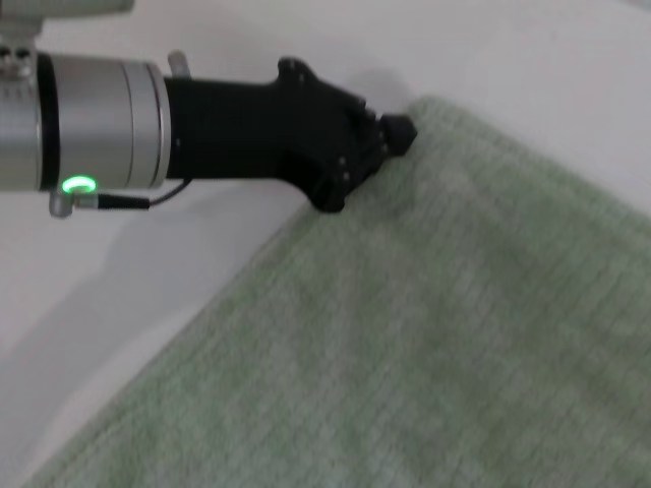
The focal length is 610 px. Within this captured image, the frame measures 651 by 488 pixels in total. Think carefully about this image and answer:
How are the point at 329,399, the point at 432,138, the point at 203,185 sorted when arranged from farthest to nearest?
the point at 203,185 → the point at 432,138 → the point at 329,399

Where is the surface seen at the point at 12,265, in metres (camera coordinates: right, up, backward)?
(-0.212, -0.013, -0.412)

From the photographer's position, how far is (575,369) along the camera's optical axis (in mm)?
272

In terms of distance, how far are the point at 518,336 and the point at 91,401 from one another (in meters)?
0.233

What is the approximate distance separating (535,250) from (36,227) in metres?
0.323

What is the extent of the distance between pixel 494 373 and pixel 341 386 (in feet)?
0.237

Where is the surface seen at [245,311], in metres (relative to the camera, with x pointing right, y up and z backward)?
(-0.047, -0.036, -0.332)

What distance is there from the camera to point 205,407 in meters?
0.315

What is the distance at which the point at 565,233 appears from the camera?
30.2cm

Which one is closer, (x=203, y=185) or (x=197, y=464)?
(x=197, y=464)

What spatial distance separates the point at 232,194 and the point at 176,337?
0.097 m

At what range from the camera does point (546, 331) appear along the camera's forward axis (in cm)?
28.3

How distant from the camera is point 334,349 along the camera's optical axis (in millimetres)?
308

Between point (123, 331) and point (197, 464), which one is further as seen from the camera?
point (123, 331)

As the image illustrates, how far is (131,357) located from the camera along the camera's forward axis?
352 mm

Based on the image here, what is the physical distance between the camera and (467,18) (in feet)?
1.300

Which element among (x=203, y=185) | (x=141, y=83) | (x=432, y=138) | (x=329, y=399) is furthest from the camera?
(x=203, y=185)

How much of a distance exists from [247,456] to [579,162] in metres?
0.224

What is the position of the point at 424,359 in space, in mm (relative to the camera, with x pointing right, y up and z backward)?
(44, -54, -293)

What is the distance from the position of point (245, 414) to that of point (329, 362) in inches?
1.92

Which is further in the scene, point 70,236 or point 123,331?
point 70,236

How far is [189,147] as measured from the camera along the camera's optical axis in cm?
26.8

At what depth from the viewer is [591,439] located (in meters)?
0.258
